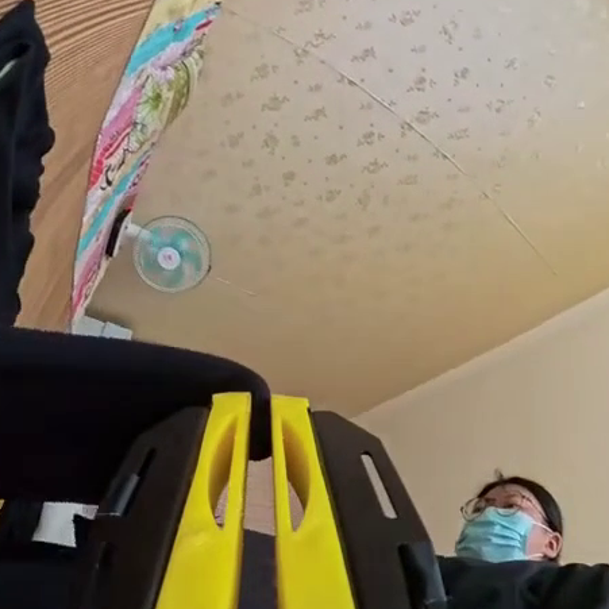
> How long would a straight line from the spot at pixel (61,100) to the spot at pixel (315,347) be?
A. 3.58 metres
B. 5.32 metres
C. 2.41 metres
D. 1.62 metres
C
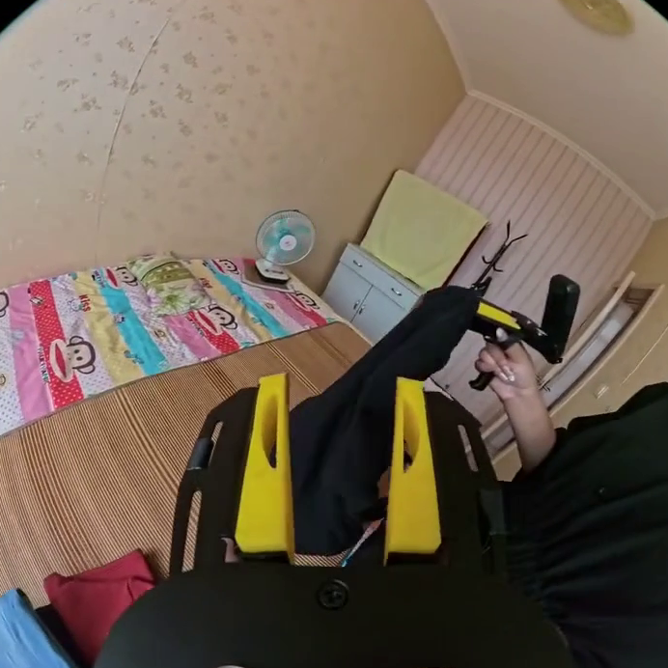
> How long would a straight line from the spot at pixel (193,348) to the spot at pixel (147,343) be?
A. 0.05 metres
B. 0.12 metres
C. 0.08 metres
D. 0.19 metres
D
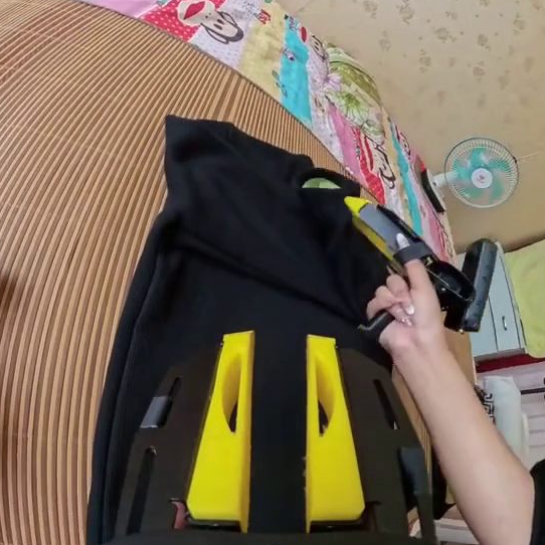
> How long would a straight line from the spot at pixel (431,228) to the spot at pixel (512,403) be?
A. 0.40 metres
B. 1.69 metres
C. 0.82 metres
D. 0.19 metres
C
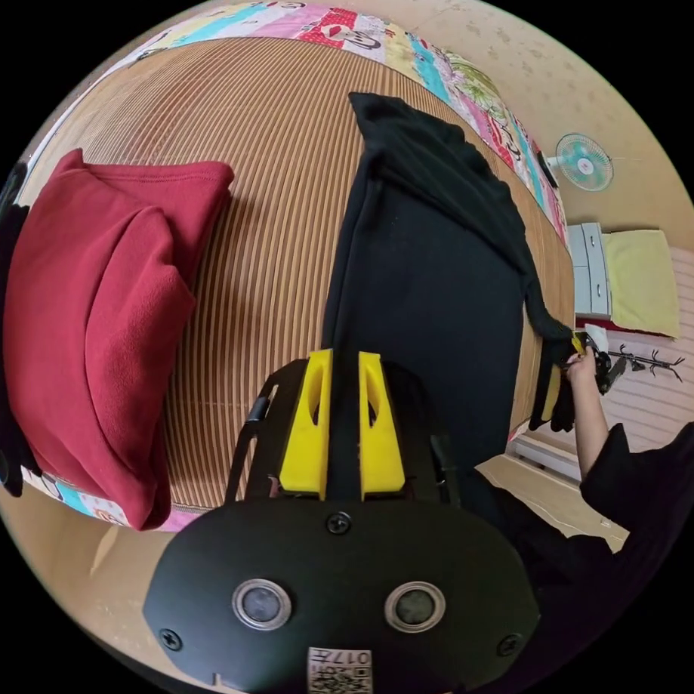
> How long would a straight line from the spot at pixel (328,306) to the spot at pixel (226,218) be?
A. 0.14 metres
B. 0.08 metres
A
